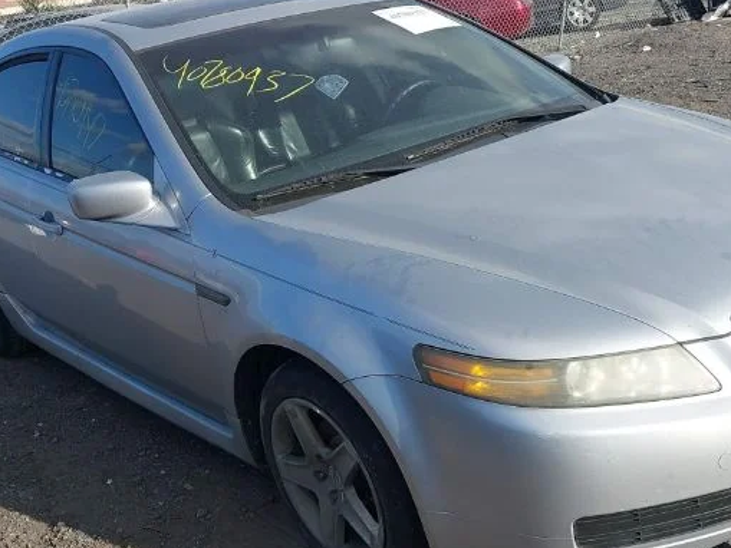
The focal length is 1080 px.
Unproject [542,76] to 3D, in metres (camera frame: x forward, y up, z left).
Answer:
(4.45, 0.81, -0.73)

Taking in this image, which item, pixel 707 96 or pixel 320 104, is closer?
pixel 320 104

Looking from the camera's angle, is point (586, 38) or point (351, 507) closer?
point (351, 507)

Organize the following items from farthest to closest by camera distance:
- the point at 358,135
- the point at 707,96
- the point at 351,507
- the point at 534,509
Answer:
1. the point at 707,96
2. the point at 358,135
3. the point at 351,507
4. the point at 534,509

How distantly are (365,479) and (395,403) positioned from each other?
44 cm

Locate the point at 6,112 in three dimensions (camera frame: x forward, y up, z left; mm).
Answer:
(5070, 721, 1608)

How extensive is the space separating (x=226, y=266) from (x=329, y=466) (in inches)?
27.2

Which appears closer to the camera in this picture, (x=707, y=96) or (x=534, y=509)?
(x=534, y=509)

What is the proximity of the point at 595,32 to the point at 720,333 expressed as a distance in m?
14.4

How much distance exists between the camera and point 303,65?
406cm

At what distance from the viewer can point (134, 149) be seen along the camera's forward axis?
12.8 feet

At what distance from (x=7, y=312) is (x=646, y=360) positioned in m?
3.69

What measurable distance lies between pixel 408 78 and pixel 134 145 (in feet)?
3.40

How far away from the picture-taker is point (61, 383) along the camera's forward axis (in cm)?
540

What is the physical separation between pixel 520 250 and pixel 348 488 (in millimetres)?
885

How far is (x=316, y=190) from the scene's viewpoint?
3.54m

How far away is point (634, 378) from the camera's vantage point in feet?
8.41

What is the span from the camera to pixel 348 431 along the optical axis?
2.97 metres

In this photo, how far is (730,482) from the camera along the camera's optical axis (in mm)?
2575

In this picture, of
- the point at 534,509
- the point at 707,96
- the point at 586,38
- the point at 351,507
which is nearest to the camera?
the point at 534,509

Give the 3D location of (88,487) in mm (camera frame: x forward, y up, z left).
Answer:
(4275, -835, 1080)

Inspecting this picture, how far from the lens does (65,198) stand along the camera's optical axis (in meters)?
4.31

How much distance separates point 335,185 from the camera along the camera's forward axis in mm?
3549
